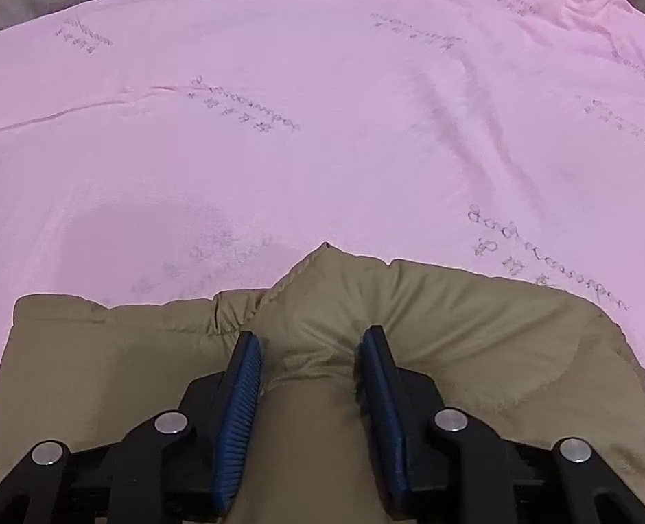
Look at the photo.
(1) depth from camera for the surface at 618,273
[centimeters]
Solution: 19.7 centimeters
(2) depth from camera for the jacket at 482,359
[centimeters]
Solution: 12.7 centimeters
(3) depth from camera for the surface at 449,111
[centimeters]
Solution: 28.0 centimeters
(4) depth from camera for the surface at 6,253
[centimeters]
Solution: 20.1 centimeters
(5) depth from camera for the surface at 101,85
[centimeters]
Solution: 30.1 centimeters
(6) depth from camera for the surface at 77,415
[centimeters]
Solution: 11.9 centimeters
